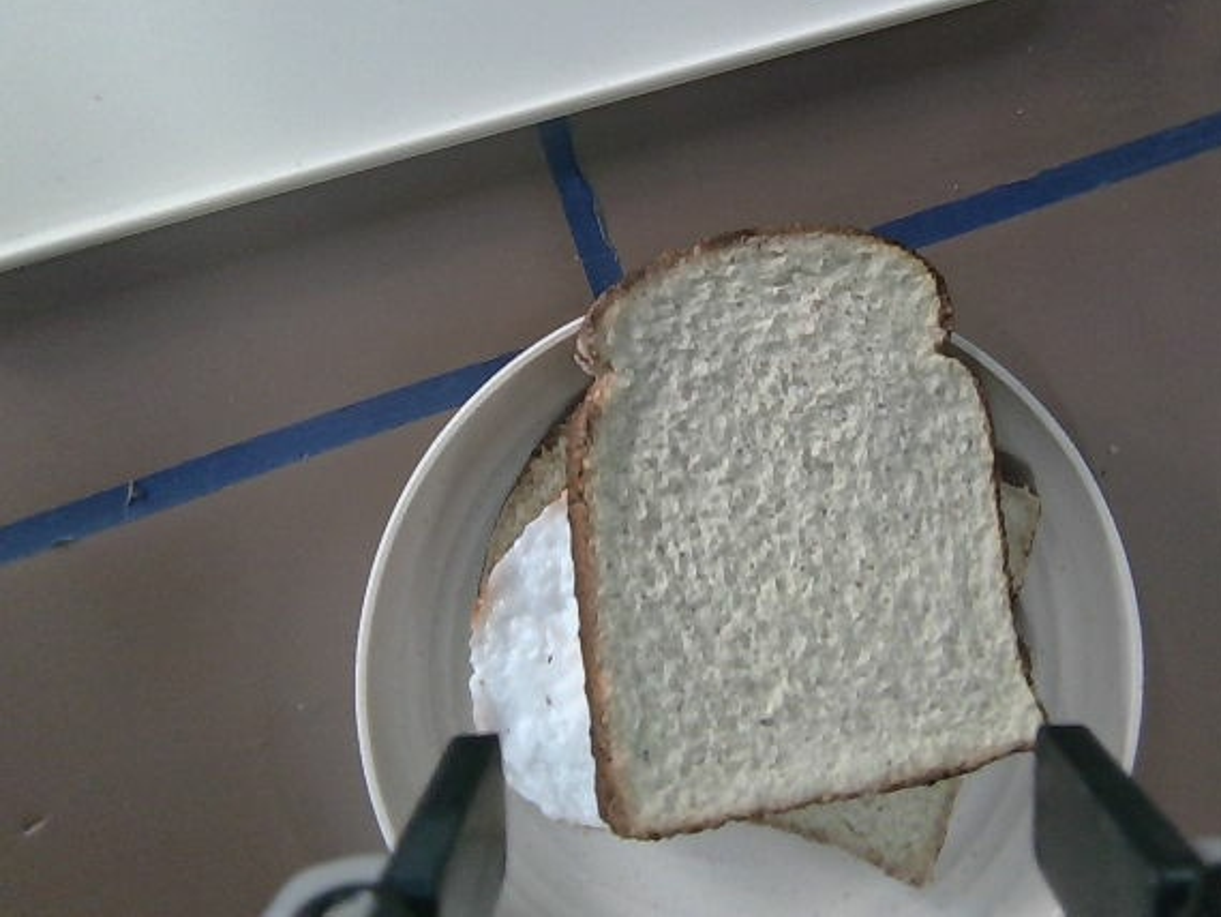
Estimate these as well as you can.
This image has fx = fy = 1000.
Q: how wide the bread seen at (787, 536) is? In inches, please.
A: 4.0 inches
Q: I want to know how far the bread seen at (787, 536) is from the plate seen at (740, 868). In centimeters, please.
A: 10.1 centimeters
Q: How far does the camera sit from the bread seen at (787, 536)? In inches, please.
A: 9.2 inches
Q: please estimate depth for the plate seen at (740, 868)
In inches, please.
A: 10.6 inches
